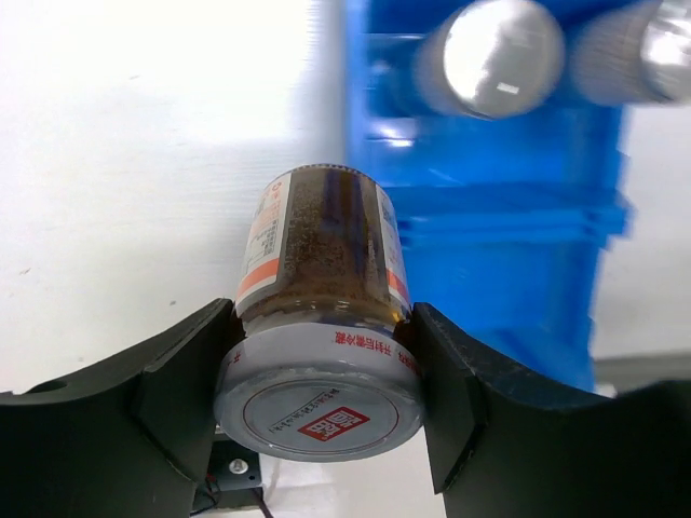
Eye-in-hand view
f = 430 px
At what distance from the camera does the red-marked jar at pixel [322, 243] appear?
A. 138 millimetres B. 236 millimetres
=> A
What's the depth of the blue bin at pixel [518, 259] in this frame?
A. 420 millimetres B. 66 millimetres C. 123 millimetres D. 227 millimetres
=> A
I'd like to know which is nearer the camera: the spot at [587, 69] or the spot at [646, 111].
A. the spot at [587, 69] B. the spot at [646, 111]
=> A
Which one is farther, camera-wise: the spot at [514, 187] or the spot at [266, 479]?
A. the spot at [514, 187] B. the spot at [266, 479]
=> B
